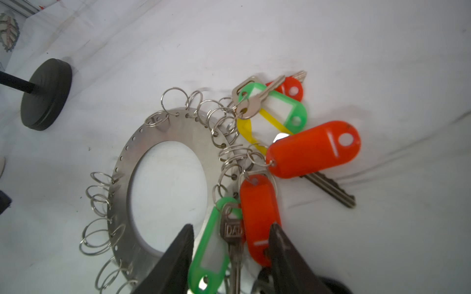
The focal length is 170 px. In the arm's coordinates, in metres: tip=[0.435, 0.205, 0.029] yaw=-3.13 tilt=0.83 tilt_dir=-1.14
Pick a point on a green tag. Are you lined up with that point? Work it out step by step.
Green tag: pixel (210, 262)
Going straight down, the gripper lands at: (228, 232)
Offset right in the image ≈ -0.007 m
Offset up in the image ≈ -0.012 m
Image right, in the arm's axes = (cos(yaw), sin(yaw)) = (cos(-3.13), sin(-3.13)) = (-1.000, -0.012)
Image up, in the arm's axes = (-sin(yaw), cos(yaw)) = (0.012, -1.000)
Move = offset right · image right + offset up · image up = -0.007 · (-1.000, -0.012) + (-0.012) · (0.012, -1.000) = (0.007, 0.012) m
Goal = tip + move = (0.435, 0.205) + (0.007, 0.012) = (0.442, 0.217) m
Distance to move = √(0.007² + 0.012²) = 0.014 m
Lined up (within 0.02 m)? 0.014 < 0.02, so yes
